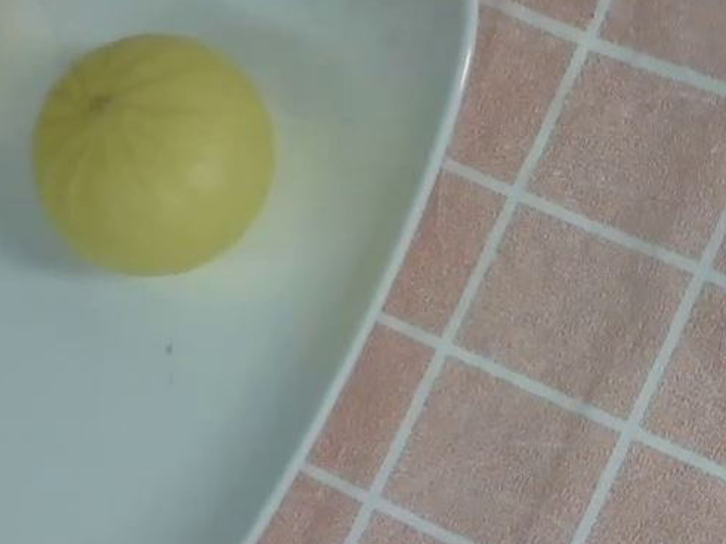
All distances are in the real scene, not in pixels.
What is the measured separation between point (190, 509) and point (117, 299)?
5.6 cm

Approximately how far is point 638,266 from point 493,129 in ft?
0.168

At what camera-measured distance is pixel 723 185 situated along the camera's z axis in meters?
0.316

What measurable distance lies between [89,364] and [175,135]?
7.0 centimetres

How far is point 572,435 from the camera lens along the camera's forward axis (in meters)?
0.313

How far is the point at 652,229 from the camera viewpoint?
0.319 metres

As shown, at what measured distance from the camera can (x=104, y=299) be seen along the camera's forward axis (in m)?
0.341

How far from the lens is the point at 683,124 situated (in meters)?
0.322

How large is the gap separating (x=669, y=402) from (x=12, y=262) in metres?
0.168

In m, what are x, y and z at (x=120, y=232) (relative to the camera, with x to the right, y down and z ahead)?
(-0.053, -0.008, 0.303)

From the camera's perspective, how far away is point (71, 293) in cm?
34.3

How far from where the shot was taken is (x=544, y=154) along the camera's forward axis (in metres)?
0.331

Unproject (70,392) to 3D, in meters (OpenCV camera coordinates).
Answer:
(-0.072, 0.030, 0.338)

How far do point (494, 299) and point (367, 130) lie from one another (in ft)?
0.173

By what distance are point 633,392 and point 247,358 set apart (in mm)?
94

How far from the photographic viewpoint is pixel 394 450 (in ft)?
1.065

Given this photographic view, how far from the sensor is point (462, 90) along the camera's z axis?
31.3 centimetres

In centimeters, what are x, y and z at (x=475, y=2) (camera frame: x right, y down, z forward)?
(2.6, -6.2, 31.3)
